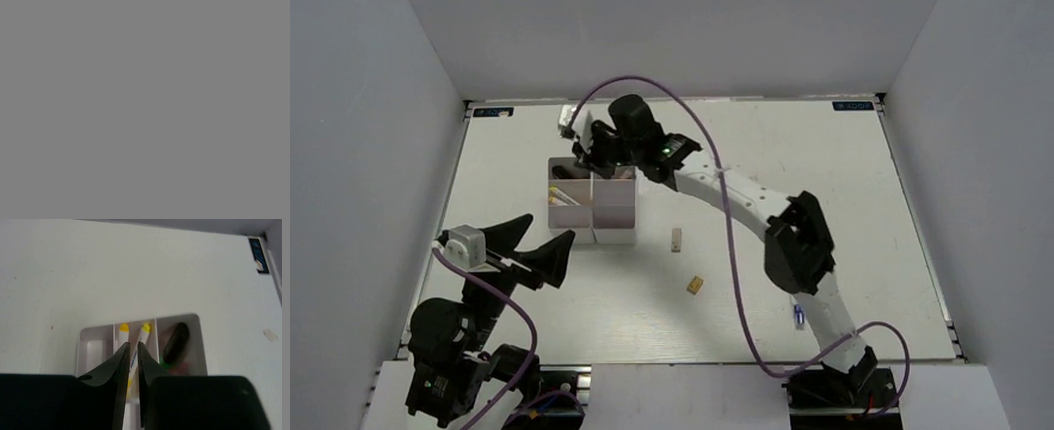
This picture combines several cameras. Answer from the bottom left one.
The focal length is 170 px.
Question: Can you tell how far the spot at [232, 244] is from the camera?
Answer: Around 42.8 centimeters

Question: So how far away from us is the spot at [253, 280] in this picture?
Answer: Around 40.5 centimeters

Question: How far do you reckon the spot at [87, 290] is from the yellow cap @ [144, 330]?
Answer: Around 16.5 centimeters

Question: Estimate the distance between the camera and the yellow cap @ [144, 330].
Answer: Around 23.0 centimeters

